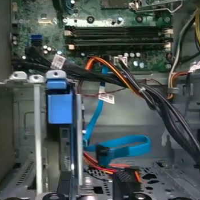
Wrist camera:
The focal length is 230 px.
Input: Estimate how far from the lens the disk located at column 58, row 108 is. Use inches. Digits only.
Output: 8.0
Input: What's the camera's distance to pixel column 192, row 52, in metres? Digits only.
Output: 0.371
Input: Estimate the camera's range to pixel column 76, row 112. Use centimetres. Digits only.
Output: 21.6
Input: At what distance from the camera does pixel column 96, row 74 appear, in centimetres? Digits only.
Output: 28.4
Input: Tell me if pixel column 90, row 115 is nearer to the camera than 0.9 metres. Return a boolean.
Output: true
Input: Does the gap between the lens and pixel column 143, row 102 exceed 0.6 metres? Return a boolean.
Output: false
